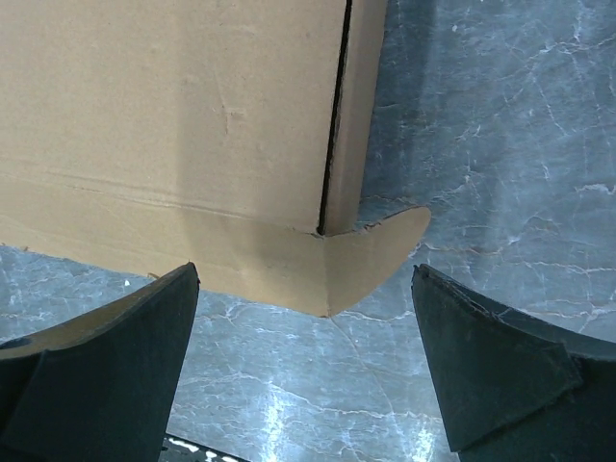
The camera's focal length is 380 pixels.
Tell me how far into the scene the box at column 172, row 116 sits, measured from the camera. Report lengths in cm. 15.5 cm
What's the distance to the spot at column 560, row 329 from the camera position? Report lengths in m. 0.086 m
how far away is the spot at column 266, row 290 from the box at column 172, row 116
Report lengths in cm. 8.7 cm
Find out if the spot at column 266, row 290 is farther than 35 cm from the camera no
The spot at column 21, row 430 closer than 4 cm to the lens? no
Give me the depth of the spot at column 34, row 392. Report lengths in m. 0.060 m
